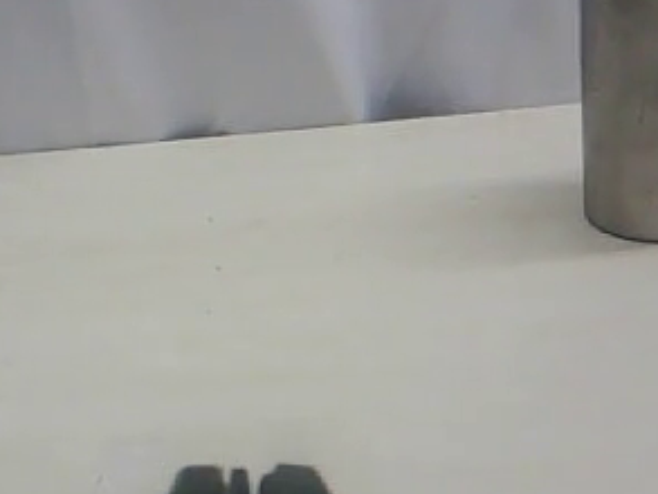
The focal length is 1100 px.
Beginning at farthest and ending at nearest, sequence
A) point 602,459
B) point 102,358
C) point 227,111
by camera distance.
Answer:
point 227,111 → point 102,358 → point 602,459

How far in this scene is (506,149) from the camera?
639 mm

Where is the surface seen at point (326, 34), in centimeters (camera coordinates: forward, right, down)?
(66.8, -0.2, -12.6)

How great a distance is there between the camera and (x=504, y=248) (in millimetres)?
543

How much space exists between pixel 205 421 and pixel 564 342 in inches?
6.08

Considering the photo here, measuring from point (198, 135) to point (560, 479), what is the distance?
0.374 metres

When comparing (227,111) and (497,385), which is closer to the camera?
(497,385)

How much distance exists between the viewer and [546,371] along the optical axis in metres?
0.452

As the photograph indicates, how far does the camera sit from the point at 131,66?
671 millimetres

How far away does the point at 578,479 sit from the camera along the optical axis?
0.395 metres

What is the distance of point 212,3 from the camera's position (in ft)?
2.147

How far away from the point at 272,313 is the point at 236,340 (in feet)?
0.082

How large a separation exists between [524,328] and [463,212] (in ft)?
0.369

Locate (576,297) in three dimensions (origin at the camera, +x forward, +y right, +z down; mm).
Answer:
(499, 109, 23)

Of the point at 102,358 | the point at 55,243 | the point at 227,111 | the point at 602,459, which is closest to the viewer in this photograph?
the point at 602,459

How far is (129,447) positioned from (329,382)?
87 mm

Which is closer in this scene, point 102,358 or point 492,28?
point 102,358

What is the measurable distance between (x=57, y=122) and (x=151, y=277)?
7.46 inches

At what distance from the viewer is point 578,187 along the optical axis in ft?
1.938

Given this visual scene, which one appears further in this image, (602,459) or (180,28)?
(180,28)

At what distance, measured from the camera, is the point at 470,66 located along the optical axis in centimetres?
68.4

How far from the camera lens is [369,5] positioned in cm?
66.3

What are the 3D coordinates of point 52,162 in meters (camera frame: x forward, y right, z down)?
(0.675, -0.170, -0.052)
